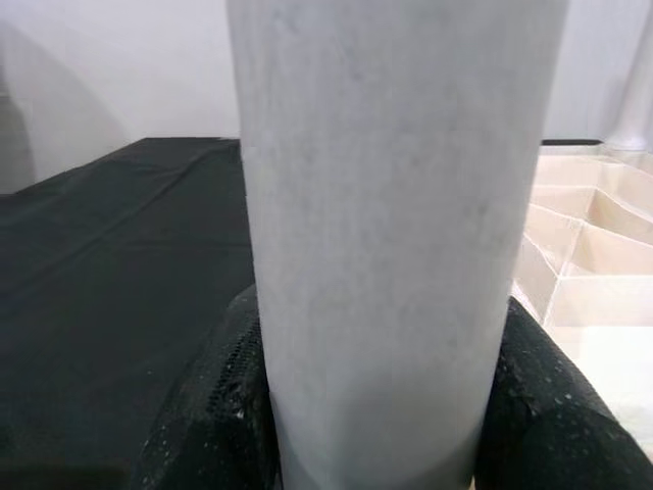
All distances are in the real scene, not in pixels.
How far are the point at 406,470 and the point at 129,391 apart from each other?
0.246 m

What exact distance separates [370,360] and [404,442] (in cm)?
1.4

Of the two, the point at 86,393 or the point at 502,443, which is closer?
the point at 502,443

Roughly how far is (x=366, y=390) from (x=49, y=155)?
999mm

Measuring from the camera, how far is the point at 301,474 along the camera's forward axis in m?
0.065

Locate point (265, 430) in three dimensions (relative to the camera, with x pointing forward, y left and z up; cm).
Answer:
(6.2, 0.9, -2.9)

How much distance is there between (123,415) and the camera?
0.241 metres

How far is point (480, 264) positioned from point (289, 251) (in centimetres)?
2.4

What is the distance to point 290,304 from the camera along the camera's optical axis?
0.055 m

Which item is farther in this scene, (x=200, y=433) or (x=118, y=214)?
(x=118, y=214)

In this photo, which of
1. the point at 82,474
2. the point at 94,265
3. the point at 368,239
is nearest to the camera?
the point at 368,239

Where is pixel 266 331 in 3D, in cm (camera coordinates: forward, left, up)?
(6.1, 0.9, -1.3)

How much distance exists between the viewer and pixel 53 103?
811mm

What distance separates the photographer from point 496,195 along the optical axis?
0.052m

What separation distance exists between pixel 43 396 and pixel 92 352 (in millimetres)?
39

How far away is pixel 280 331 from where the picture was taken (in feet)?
0.188

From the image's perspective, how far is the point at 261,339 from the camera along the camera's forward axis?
0.219 feet

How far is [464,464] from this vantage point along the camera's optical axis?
0.063 meters

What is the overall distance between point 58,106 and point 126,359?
749 mm

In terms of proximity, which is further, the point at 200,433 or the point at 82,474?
the point at 82,474

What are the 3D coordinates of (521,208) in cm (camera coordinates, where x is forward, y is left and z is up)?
(5.5, -2.6, 0.4)

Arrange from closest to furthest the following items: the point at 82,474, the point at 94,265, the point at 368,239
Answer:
the point at 368,239, the point at 82,474, the point at 94,265

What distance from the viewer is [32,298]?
33.5cm
